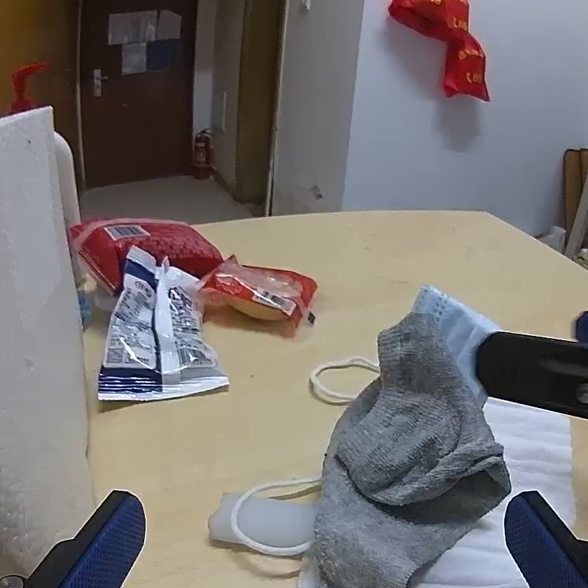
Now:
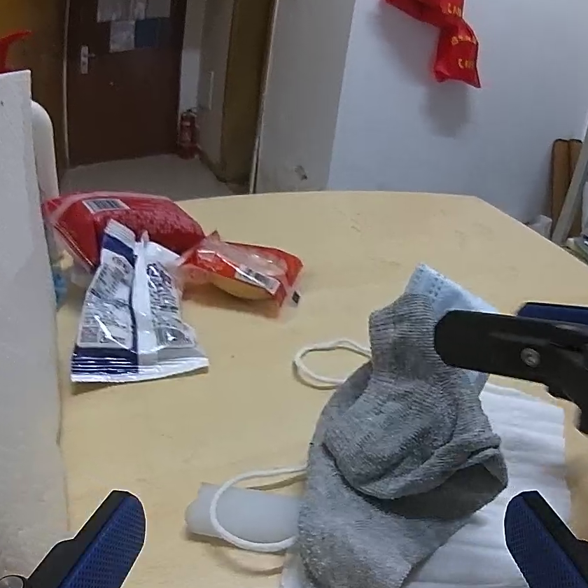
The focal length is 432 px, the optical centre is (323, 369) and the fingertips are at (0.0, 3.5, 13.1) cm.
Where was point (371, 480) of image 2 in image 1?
[381, 488]
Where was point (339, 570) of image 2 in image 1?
[350, 570]
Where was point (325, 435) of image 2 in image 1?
[338, 447]
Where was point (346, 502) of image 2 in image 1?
[358, 509]
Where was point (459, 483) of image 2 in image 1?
[464, 489]
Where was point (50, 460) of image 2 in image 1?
[80, 471]
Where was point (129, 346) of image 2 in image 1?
[153, 367]
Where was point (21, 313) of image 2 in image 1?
[53, 336]
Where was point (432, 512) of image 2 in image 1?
[439, 518]
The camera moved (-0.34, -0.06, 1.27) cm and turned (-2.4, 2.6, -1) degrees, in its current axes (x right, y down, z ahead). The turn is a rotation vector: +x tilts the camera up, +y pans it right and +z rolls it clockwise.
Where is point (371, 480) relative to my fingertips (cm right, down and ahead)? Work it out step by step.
Same point in image 1: (381, 488)
Lens distortion: small
With the camera's turn undone = (381, 488) rotated by (2.4, -2.6, 1) degrees = (359, 469)
Parallax in x = 359 - 371 = -12 px
Pixels from centre = 359 - 323 = 36 px
Depth = (focal length * move right - pixels from centre * move ahead) / parallax = (432 * (-0.34) - 36 * 1.27) / (-12) = (-146.88 - 45.72) / (-12) = -192.6 / (-12) = 16.1 cm
Right of the camera ~ 1.8 cm
Down from the camera ~ 4.3 cm
Offset = (right, down, depth) - fingertips = (1.8, 4.3, 16.1) - (0.0, 3.5, 13.1) = (1.8, 0.8, 3.0) cm
Is that point where the fingertips would close? no
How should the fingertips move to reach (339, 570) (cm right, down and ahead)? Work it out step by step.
Same point in image 1: (350, 570)
Lens distortion: too large to triangulate
Depth by eye ~ 12.4 cm
Right of the camera ~ 0.5 cm
Down from the camera ~ 6.2 cm
Offset = (right, down, depth) - fingertips = (0.5, 6.2, 12.4) - (0.0, 3.5, 13.1) = (0.5, 2.7, -0.7) cm
Is that point where the fingertips would close? no
